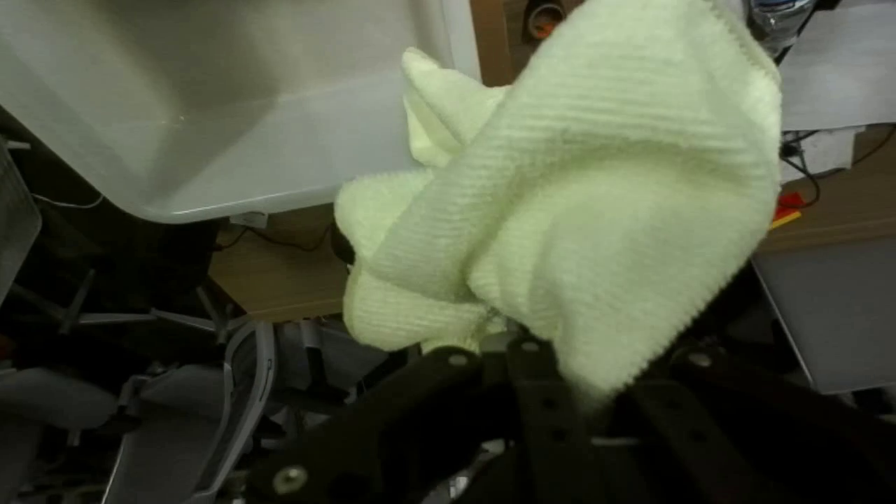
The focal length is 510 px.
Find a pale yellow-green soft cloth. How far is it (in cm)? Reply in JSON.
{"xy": [577, 219], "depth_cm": 11.5}
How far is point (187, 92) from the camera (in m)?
0.401
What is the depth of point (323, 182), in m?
0.359
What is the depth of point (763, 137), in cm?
11.3
